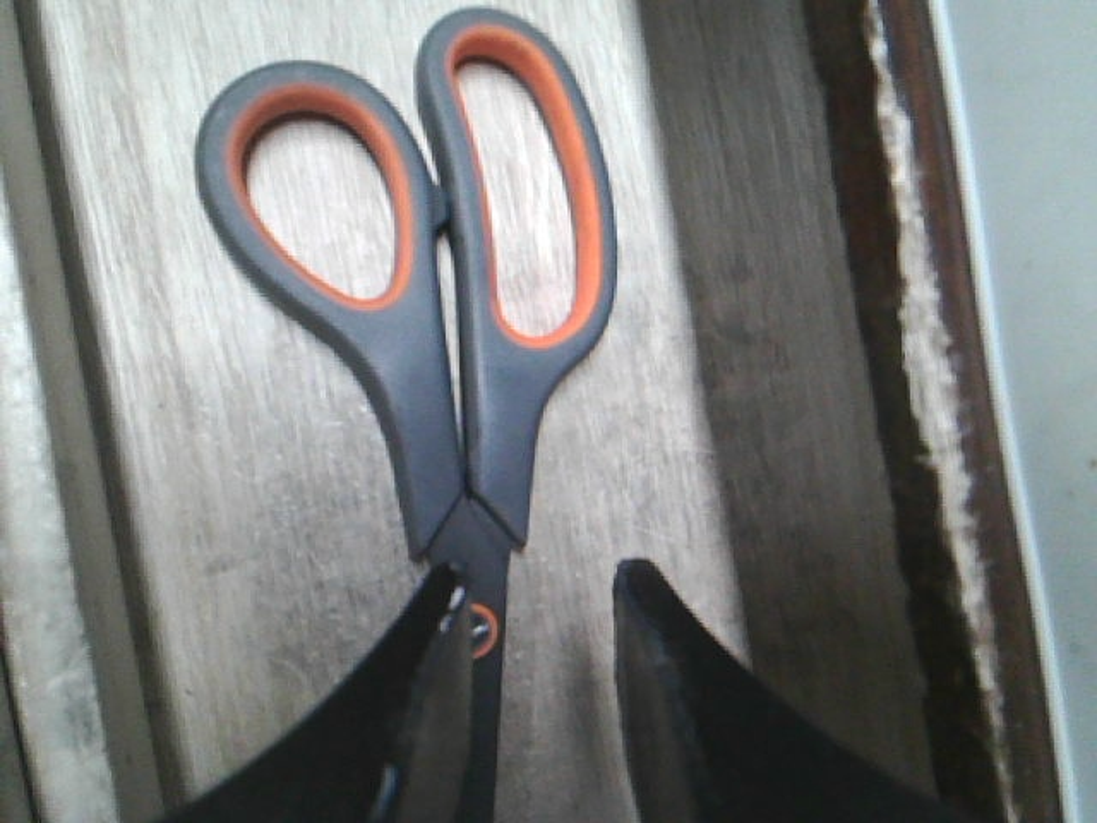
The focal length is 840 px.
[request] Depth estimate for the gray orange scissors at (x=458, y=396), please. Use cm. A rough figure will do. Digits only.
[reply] 17
